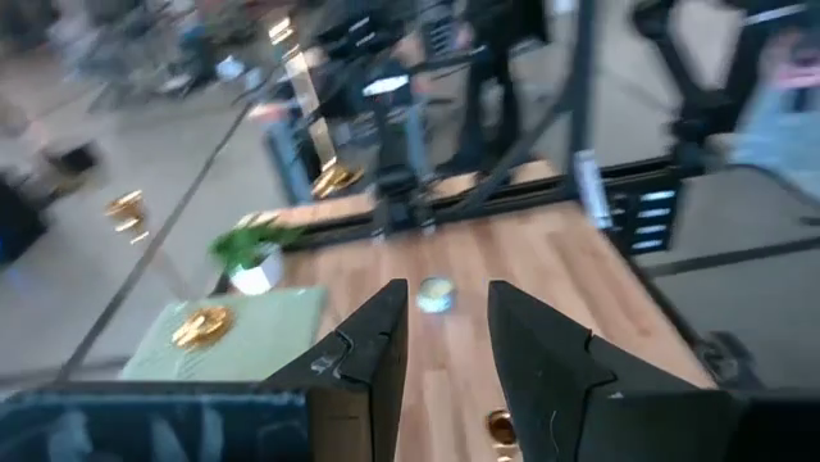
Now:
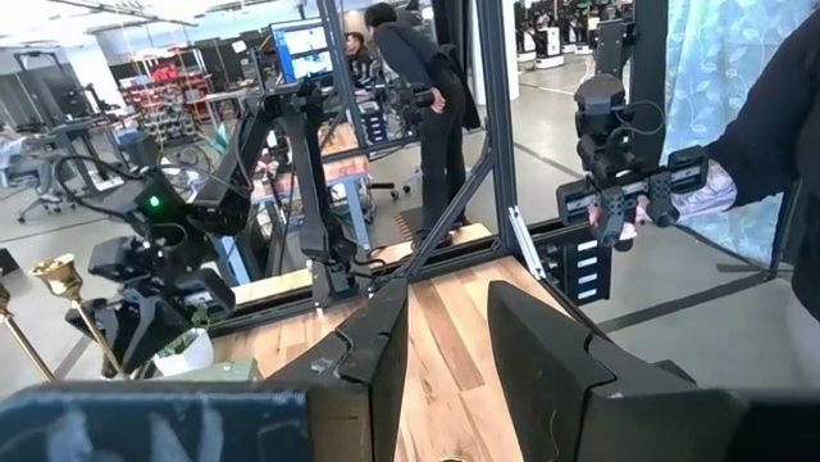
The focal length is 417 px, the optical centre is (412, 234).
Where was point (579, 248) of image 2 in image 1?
[648, 197]
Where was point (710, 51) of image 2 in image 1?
out of view
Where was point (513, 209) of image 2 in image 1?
[581, 154]
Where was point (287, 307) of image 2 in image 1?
[349, 231]
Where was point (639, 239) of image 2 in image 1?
[718, 184]
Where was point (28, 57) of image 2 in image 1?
out of view
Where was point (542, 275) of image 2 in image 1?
[603, 224]
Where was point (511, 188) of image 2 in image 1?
[585, 130]
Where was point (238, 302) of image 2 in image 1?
[303, 224]
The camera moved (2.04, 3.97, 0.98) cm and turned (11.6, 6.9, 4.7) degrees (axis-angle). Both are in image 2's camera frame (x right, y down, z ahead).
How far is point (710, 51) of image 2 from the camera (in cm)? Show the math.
Match in image 1: out of view, so can't triangulate
Depth ~ 214.3 cm
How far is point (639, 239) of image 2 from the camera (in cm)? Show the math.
Match in image 1: (718, 184)
Lens distortion: small
With the camera's turn undone = (718, 184) rotated by (-11.6, -6.9, -4.7) degrees = (643, 248)
Parallax in y = 248 - 239 = 9 px, too small to triangulate
Depth ~ 256.8 cm
